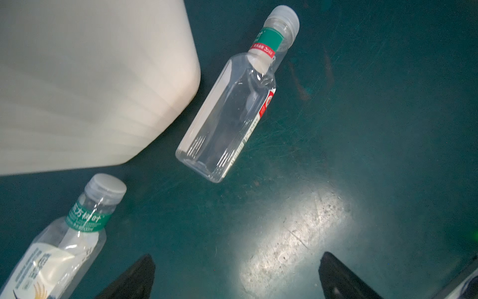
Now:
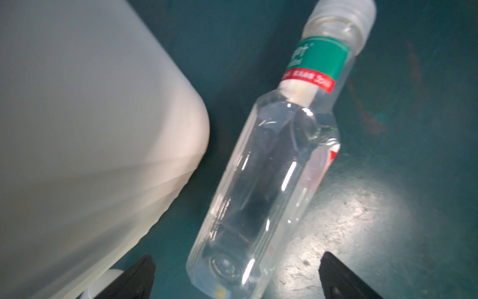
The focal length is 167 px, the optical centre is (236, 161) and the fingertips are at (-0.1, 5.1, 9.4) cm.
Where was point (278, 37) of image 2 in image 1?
[251, 31]
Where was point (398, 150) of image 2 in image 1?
[316, 111]
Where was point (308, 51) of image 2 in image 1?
[263, 34]
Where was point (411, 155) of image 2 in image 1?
[324, 115]
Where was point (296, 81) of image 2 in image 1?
[254, 49]
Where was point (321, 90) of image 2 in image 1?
[267, 55]
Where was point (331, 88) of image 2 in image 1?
[273, 55]
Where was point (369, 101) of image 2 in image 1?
[302, 79]
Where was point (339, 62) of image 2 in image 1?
[278, 43]
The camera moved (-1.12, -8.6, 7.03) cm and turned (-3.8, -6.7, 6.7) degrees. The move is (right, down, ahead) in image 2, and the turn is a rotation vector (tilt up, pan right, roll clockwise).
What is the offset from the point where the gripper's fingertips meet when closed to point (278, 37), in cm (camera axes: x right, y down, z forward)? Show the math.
Same point in image 1: (251, 31)
Lens distortion: small, but non-square pixels can throw off triangulation
Depth by eye ≈ 15.2 cm
Right of the camera ≈ 3.9 cm
Down from the camera ≈ -10.6 cm
Offset = (right, down, depth) - fingertips = (3.9, -10.6, 15.2) - (-0.1, 5.1, 9.4) = (4.0, -15.7, 5.8) cm
Would the fingertips close on that exact spot? no
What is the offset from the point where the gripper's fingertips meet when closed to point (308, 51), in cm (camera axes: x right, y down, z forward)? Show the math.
Same point in image 1: (263, 34)
Lens distortion: small, but non-square pixels can throw off triangulation
Depth by eye ≈ 10.8 cm
Right of the camera ≈ 4.7 cm
Down from the camera ≈ -6.7 cm
Offset = (right, down, depth) - fingertips = (4.7, -6.7, 10.8) - (-0.1, 5.1, 9.4) = (4.8, -11.8, 1.4) cm
Would the fingertips close on that exact spot? no
